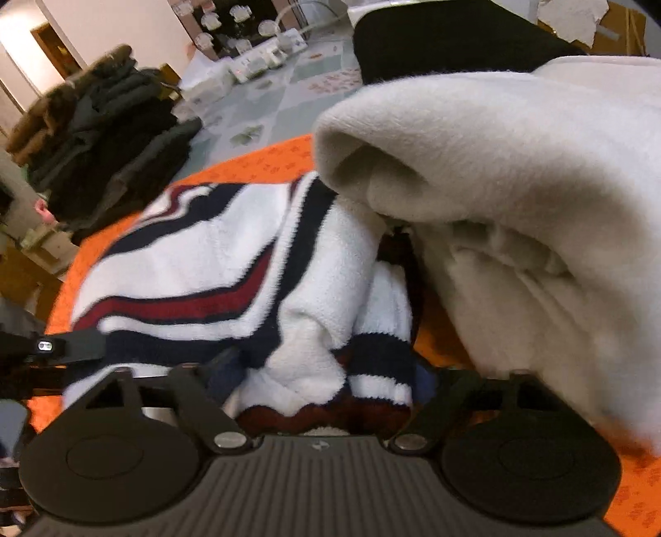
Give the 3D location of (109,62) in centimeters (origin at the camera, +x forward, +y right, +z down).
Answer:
(29.1, -31.8, -32.2)

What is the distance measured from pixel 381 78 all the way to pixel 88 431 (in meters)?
0.343

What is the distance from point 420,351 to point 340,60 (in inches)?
20.49

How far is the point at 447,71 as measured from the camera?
0.227 metres

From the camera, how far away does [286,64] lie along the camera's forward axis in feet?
1.769

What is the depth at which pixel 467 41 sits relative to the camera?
21.9 centimetres

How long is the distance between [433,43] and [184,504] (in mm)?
376

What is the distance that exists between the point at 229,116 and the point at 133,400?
514mm

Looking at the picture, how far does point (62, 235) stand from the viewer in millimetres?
2185

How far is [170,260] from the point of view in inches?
5.97

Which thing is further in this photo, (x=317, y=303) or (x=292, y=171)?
(x=292, y=171)

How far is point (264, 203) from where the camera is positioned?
0.524 feet

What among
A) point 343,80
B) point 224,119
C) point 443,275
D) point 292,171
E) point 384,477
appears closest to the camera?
point 384,477

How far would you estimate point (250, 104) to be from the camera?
46.0 centimetres

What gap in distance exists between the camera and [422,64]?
9.41 inches

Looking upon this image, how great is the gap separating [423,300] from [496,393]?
0.098m

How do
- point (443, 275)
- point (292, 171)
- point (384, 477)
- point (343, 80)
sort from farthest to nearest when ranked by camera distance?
point (343, 80)
point (292, 171)
point (443, 275)
point (384, 477)

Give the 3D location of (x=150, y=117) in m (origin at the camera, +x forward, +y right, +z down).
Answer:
(0.382, -0.268, -0.251)

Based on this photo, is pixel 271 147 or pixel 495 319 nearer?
pixel 495 319

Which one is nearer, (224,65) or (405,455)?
(405,455)

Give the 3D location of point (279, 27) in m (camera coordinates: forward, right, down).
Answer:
(0.559, -0.102, -0.604)

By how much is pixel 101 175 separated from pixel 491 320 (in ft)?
1.546

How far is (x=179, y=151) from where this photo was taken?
1.358 feet
